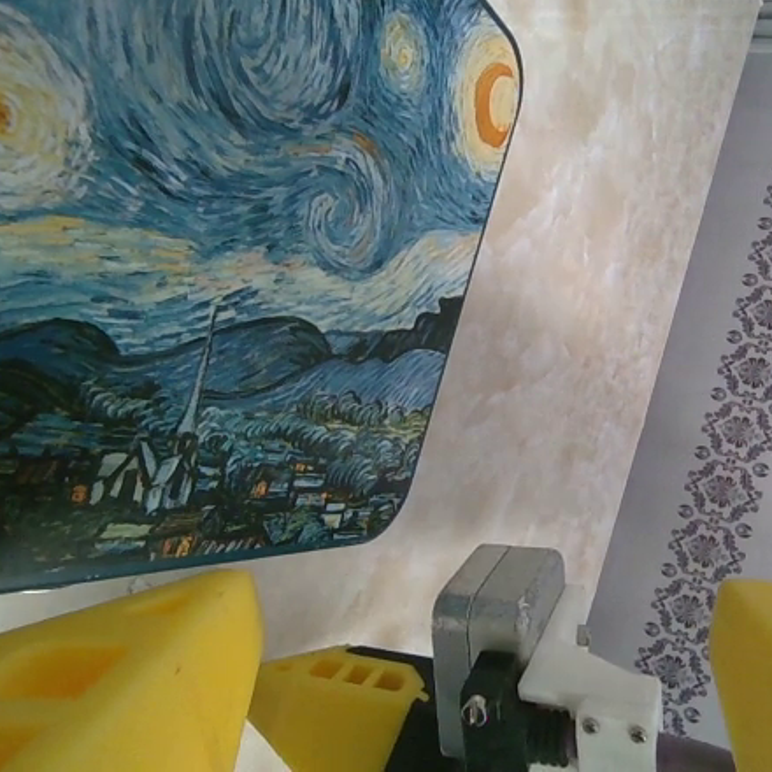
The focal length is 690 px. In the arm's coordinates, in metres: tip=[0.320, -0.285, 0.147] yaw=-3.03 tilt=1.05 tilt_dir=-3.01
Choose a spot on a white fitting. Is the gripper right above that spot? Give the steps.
White fitting: pixel (602, 688)
Where the gripper would land: (205, 484)
Gap right in the picture ≈ 0.043 m
Gap up in the picture ≈ -0.059 m
Picture right, in the arm's axes = (cos(yaw), sin(yaw)) = (cos(-3.03), sin(-3.03)) = (-0.994, -0.111)
Picture up, in the arm's axes = (-sin(yaw), cos(yaw)) = (0.111, -0.994)
Move = gap right × picture right + gap up × picture up = 0.043 × (-0.994, -0.111) + (-0.059) × (0.111, -0.994) = (-0.049, 0.054) m
Goal = tip + move = (0.320, -0.285) + (-0.049, 0.054) = (0.271, -0.231) m
Distance to move = √((-0.049)² + 0.054²) = 0.073 m
Lined up (within 0.02 m)? 0.073 ≥ 0.02, so no
